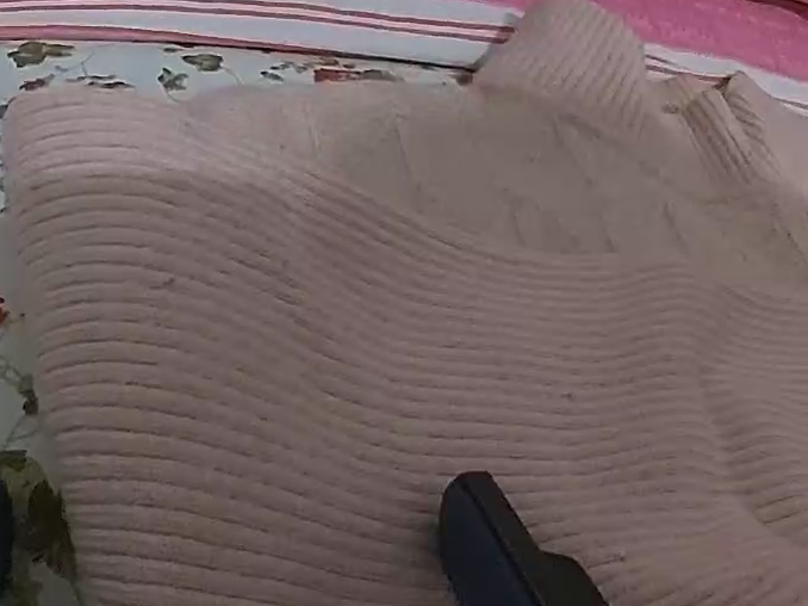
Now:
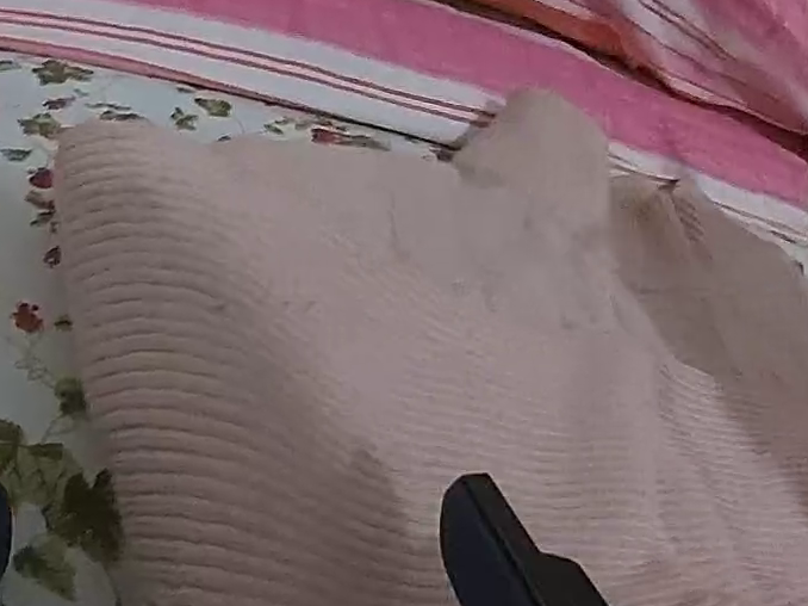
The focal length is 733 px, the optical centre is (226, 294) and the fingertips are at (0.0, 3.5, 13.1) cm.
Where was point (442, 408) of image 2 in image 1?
[455, 366]
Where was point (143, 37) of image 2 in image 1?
[126, 3]
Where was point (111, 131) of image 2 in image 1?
[52, 101]
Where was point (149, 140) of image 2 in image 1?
[96, 104]
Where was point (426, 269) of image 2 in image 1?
[435, 207]
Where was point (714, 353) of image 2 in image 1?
[789, 262]
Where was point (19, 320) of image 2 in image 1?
out of view
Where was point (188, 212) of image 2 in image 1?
[136, 179]
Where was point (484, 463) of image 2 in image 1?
[499, 431]
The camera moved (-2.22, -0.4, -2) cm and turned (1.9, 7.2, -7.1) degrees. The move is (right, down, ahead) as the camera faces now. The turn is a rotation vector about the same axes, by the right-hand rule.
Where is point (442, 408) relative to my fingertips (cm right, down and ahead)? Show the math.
In image 1: (455, 366)
Lens distortion: small
With the camera's turn undone = (455, 366) rotated by (-1.9, -7.2, 7.1) degrees = (346, 410)
Disparity in x = 346 - 442 = -96 px
Pixels from centre = 346 - 226 = 120 px
Depth = (focal length × move right - pixels from centre × move ahead) / disparity = (733 × (-2.22) - 120 × (-2)) / (-96) = (-1627.26 - (-240)) / (-96) = -1387.26 / (-96) = 14.5 cm
Right of the camera ≈ 4.5 cm
Down from the camera ≈ 2.3 cm
Offset = (right, down, depth) - fingertips = (4.5, 2.3, 14.5) - (0.0, 3.5, 13.1) = (4.5, -1.2, 1.4) cm
Between the fingers? no
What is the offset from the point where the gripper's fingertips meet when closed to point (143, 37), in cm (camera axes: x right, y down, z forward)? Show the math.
In image 1: (126, 3)
Lens distortion: significant, but it mostly cancels in the depth
With the camera's turn undone = (126, 3) rotated by (-1.9, -7.2, 7.1) degrees = (68, 9)
Disparity in x = 68 - 143 = -75 px
Pixels from centre = 68 - 226 = -158 px
Depth = (focal length × move right - pixels from centre × move ahead) / disparity = (733 × (-2.22) - (-158) × (-2)) / (-75) = (-1627.26 - 316) / (-75) = -1943.26 / (-75) = 25.9 cm
Right of the camera ≈ -3.1 cm
Down from the camera ≈ -9.6 cm
Offset = (right, down, depth) - fingertips = (-3.1, -9.6, 25.9) - (0.0, 3.5, 13.1) = (-3.1, -13.1, 12.8) cm
Between the fingers? no
